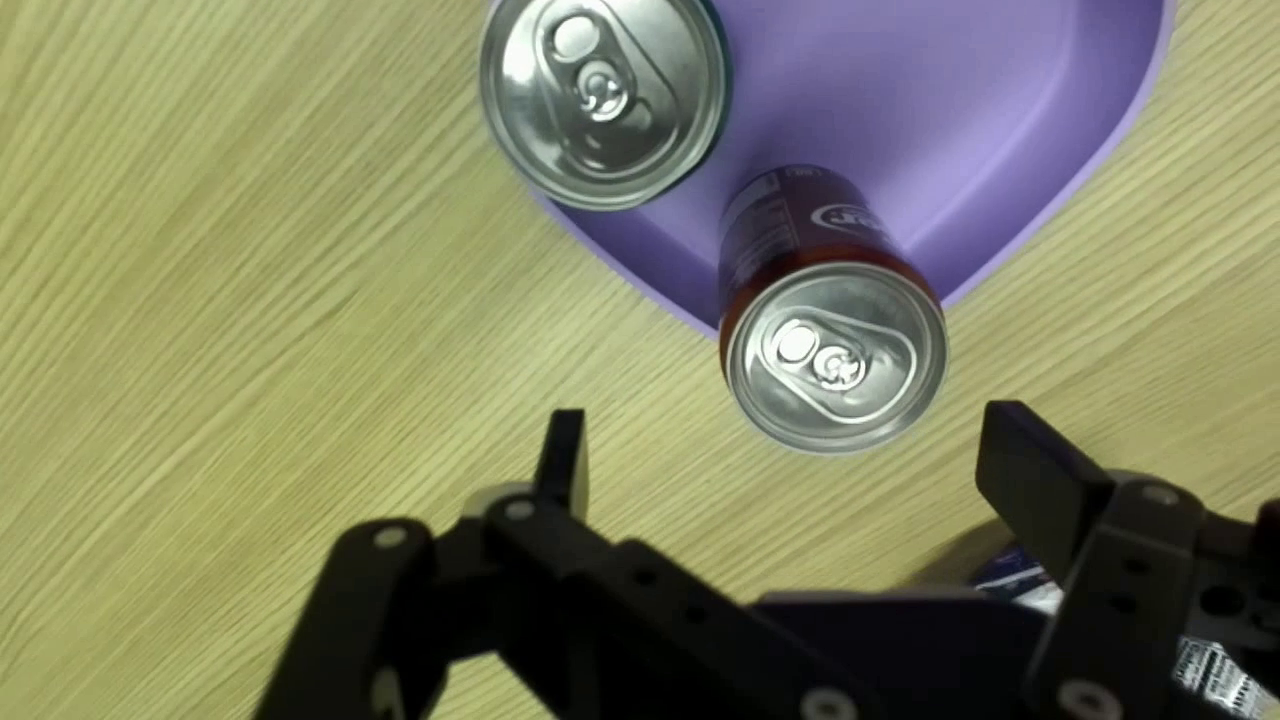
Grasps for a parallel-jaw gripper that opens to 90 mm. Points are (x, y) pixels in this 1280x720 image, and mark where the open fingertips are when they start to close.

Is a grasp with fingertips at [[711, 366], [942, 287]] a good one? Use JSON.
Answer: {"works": true}

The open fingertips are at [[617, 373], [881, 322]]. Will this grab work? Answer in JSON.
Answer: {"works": false, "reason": "finger_hits_object"}

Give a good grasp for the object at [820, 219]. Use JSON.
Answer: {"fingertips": [[691, 357], [953, 262]]}

